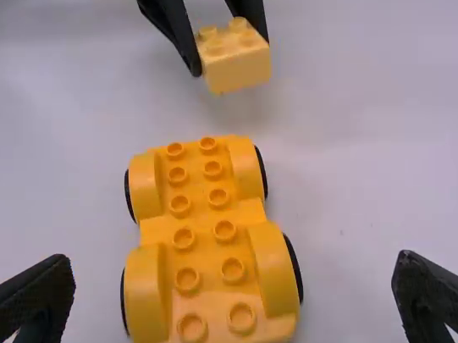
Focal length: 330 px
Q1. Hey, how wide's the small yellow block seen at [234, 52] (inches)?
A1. For the small yellow block seen at [234, 52], the width is 1.3 in.

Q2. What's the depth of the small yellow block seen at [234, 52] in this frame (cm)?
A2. The estimated depth of the small yellow block seen at [234, 52] from the camera is 15.5 cm.

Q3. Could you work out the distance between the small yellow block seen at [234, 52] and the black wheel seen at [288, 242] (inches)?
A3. In the real scene, the small yellow block seen at [234, 52] and the black wheel seen at [288, 242] are separated by 3.5 in, point to point.

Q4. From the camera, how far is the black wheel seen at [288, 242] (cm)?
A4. The z-distance from the camera to the black wheel seen at [288, 242] is 12.7 cm.

